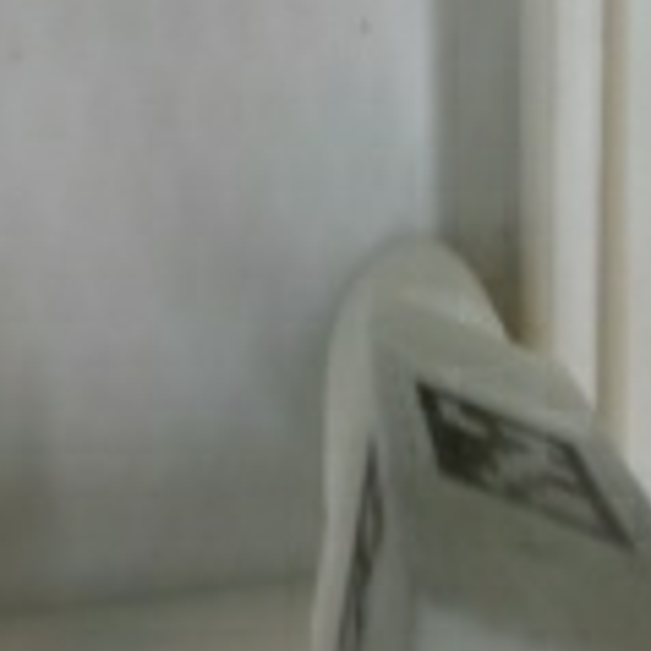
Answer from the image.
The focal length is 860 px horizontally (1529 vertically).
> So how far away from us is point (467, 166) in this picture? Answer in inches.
6.0 inches.
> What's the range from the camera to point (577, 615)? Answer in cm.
6.9 centimeters or so.
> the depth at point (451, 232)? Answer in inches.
Roughly 6.1 inches.
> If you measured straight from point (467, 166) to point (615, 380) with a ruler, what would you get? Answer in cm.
My estimate is 3.6 centimeters.
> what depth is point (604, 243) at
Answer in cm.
About 12.8 centimeters from the camera.
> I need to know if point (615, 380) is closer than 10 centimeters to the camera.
no
